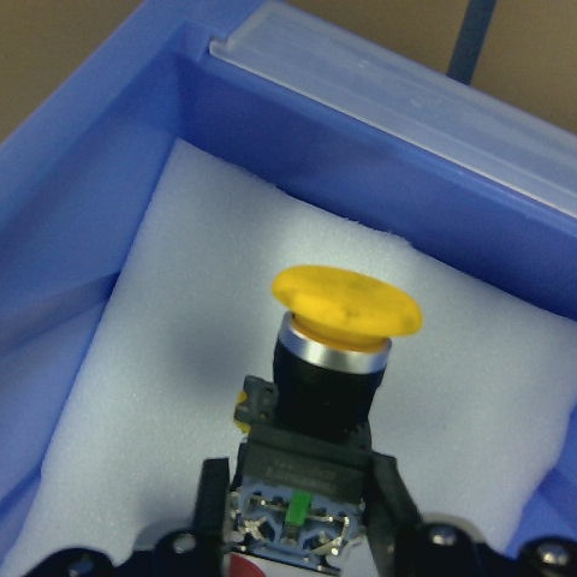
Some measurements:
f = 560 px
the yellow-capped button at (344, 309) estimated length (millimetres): 40
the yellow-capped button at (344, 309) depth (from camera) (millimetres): 143
